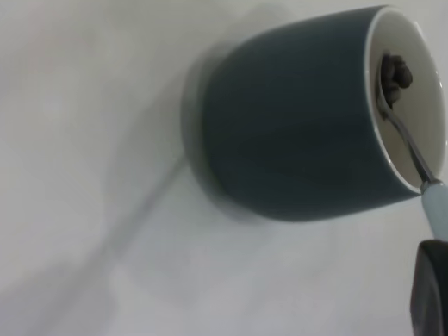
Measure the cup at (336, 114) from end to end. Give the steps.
Physical size: about 12.8 cm
Endpoints: (202, 143), (441, 92)
Size in pixels = sqrt((441 - 202)^2 + (143 - 92)^2) = 244 px
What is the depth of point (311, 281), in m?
0.310
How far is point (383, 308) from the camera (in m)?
0.371
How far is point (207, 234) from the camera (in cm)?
25.1
